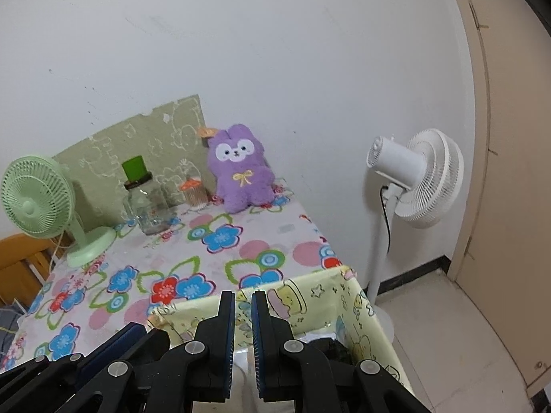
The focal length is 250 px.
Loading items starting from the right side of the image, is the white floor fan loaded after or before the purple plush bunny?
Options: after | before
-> before
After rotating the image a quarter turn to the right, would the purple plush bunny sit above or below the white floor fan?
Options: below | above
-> above
